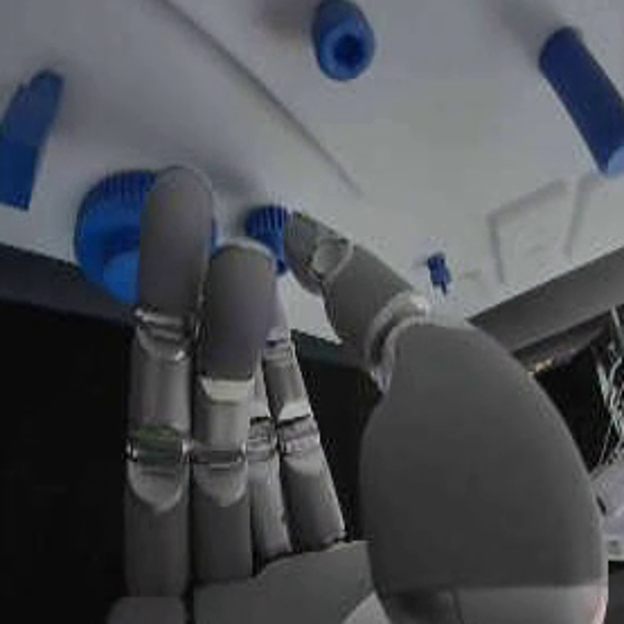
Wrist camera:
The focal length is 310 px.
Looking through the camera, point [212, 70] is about 8 cm away.
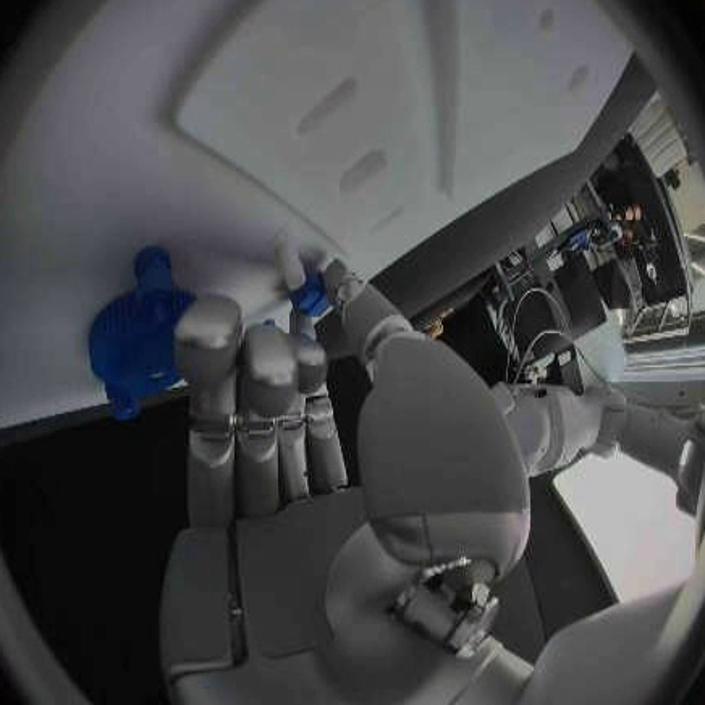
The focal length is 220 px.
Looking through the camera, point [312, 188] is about 7 cm away.
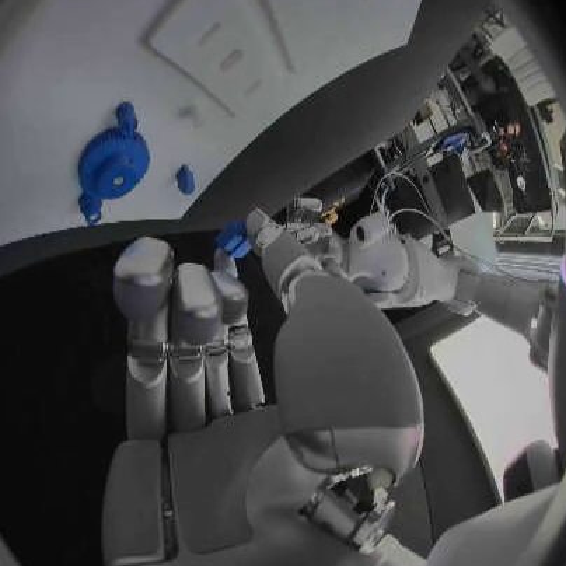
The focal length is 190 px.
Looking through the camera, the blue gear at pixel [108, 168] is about 9 cm away.
